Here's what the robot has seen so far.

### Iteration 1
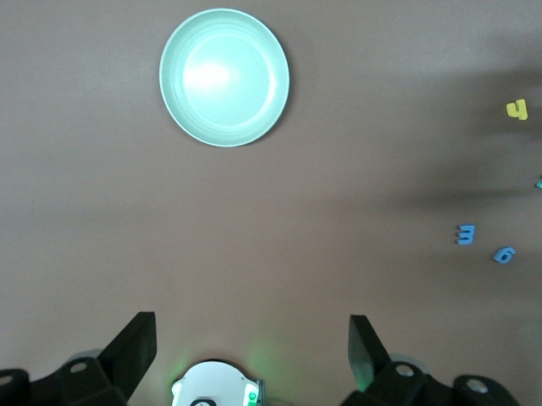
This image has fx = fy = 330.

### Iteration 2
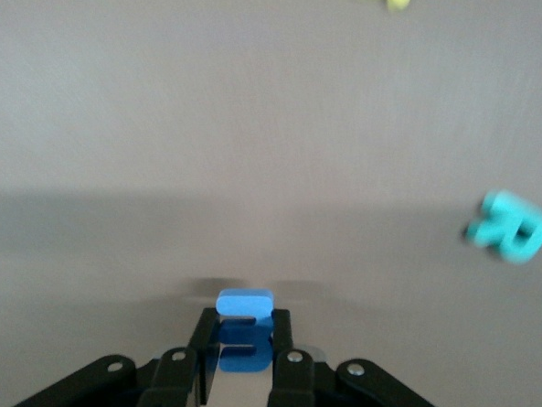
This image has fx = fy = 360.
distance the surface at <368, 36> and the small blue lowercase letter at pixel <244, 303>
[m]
0.141 metres or so.

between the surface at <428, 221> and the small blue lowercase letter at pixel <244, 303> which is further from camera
The farther one is the surface at <428, 221>.

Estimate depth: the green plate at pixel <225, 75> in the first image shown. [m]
The camera is 0.518 metres from the green plate at pixel <225, 75> in the first image shown.

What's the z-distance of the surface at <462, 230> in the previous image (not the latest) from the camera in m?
0.588 metres.

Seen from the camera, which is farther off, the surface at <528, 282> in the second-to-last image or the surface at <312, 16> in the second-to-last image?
Looks like the surface at <528, 282> in the second-to-last image.

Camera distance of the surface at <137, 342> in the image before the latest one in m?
0.129 metres, roughly.

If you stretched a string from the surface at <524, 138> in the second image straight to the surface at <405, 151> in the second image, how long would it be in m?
Somewhere around 0.062 metres.

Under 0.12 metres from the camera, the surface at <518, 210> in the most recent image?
No.

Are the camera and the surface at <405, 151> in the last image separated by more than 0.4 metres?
No.

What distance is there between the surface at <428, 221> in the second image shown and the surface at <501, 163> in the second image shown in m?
They're about 0.048 metres apart.

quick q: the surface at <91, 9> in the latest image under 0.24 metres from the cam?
Yes.

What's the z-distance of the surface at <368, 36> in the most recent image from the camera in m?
Roughly 0.175 metres.

